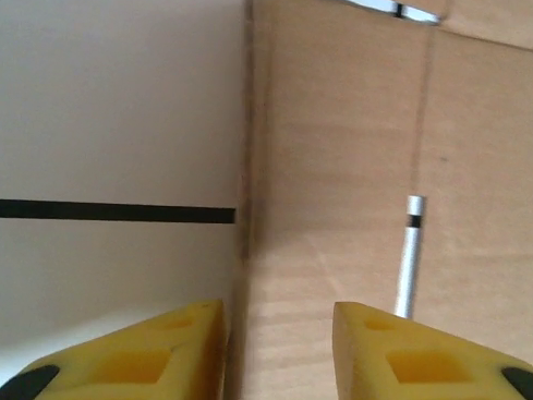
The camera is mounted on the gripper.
the thin silver rod at [411, 255] forward separation from the fingertips along the approach axis = 1.6 inches.
the thin silver rod at [411, 255] offset from gripper (L/R) = Right by 1.7 inches.
